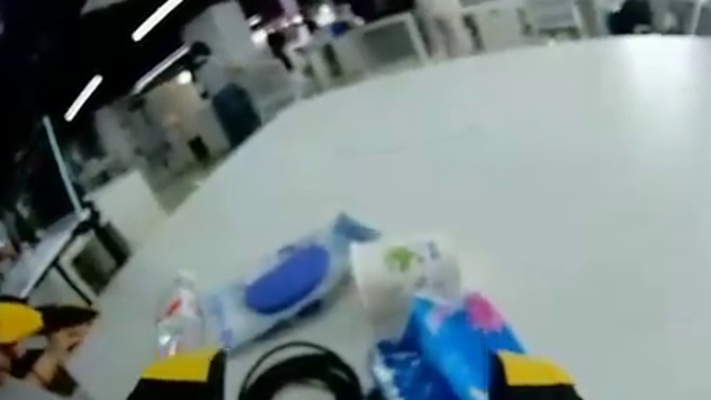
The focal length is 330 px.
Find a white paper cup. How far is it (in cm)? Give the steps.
Pixel: (392, 269)
Opposite edges: (358, 289), (458, 264)
Apparent size = sqrt((458 - 358)^2 + (289 - 264)^2) = 103 px
Actual size: about 8.1 cm
Distance from the camera = focal length * actual size / apparent size = 330 * 8.1 / 103 = 26.0 cm
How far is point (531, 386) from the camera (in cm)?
7.6
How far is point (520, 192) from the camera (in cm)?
35.0
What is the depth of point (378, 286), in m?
0.249
